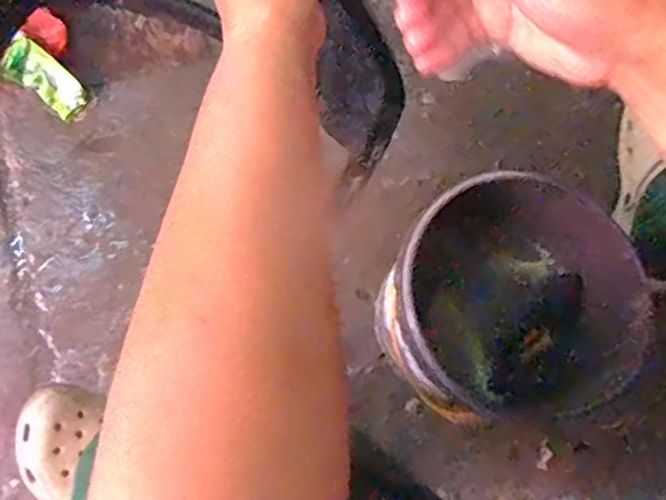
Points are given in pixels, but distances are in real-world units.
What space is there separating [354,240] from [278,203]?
59.4cm

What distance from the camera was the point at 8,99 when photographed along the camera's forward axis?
0.814m

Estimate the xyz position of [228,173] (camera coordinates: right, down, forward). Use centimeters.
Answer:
(-4.2, -3.1, 24.5)

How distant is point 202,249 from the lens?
0.226 meters

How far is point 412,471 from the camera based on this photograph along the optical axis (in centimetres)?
79.2

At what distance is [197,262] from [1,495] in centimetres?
66.2

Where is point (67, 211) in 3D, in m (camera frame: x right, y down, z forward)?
(-0.348, -0.051, 0.795)

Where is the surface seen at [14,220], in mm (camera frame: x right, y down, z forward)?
(-414, -39, 787)

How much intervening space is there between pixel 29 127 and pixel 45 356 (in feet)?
0.997

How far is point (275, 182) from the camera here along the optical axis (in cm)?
25.2

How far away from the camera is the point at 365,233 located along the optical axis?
84.7 cm

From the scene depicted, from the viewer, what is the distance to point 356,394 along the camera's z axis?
0.813 meters

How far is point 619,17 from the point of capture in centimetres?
27.7

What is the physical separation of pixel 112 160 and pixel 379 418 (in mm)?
481

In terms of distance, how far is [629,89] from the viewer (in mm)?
312

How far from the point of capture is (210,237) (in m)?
0.229
